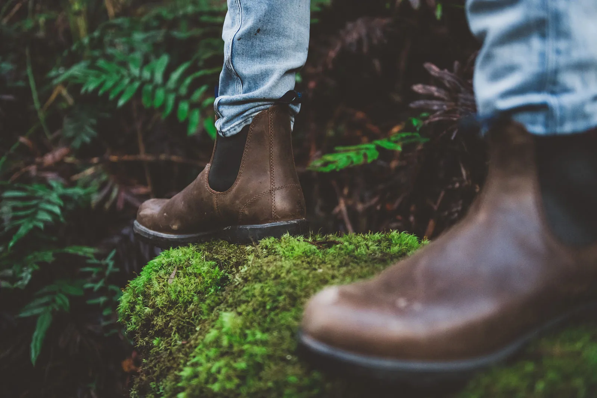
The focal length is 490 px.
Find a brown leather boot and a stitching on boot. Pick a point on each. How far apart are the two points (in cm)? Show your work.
Brown leather boot: at (241, 203), depth ≈ 74.6 cm
Stitching on boot: at (271, 165), depth ≈ 74.9 cm
Difference across the image ≈ 7.4 cm
Depth difference = 74.9 − 74.6 = 0.3 cm
Total distance = √(difference across the image² + depth difference²) = √(7.4² + 0.3²) = 7.4 cm
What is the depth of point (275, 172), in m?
0.751
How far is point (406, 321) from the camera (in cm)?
43.6
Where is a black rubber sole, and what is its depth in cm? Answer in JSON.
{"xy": [224, 234], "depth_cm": 78.7}
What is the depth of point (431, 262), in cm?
46.5
